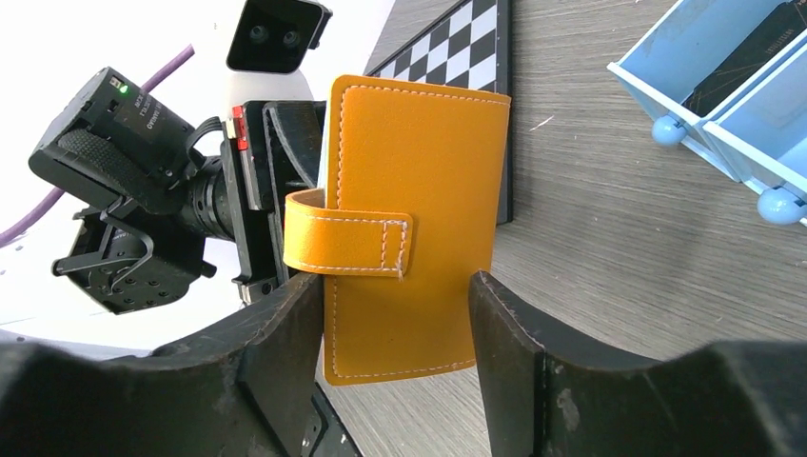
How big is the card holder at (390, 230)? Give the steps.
Physical size ≈ 9.9 cm
Opposite edges: (369, 381), (407, 82)
Size in pixels = √((407 - 369)² + (381 - 82)²) = 301 px
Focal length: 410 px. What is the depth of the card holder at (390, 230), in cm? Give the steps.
Distance = focal length · physical size / size in pixels = 410 · 9.9 / 301 = 13.5 cm
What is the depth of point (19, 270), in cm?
25.8
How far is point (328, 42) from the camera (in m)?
0.74
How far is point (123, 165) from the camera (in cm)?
21.5
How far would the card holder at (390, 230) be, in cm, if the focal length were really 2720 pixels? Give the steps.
Distance = focal length · physical size / size in pixels = 2720 · 9.9 / 301 = 89.5 cm
